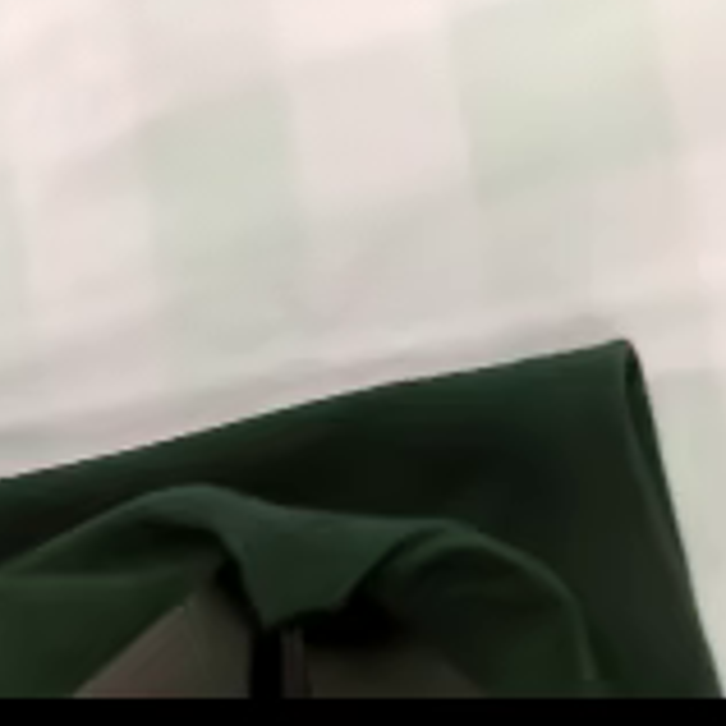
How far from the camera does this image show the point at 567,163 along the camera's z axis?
0.213 m

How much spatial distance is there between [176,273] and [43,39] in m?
0.072

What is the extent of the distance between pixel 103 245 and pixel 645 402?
132mm

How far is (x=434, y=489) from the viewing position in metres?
0.216

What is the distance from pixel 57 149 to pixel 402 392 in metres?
0.111

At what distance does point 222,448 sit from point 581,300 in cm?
8.3

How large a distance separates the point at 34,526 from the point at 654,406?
0.146 meters

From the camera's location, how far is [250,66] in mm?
239

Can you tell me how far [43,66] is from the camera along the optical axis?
261mm

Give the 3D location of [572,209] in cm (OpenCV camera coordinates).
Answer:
(4.1, -3.0, 21.3)

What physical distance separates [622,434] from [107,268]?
0.127 metres

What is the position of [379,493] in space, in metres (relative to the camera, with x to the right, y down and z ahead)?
(0.003, 0.027, 0.220)

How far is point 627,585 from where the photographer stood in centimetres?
20.3

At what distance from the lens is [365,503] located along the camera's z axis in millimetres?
221

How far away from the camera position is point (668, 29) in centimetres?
20.6

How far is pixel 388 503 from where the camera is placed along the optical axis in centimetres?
21.9

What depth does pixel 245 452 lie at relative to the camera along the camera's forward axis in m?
0.232

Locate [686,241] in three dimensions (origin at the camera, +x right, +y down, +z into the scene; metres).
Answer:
(0.061, -0.023, 0.205)
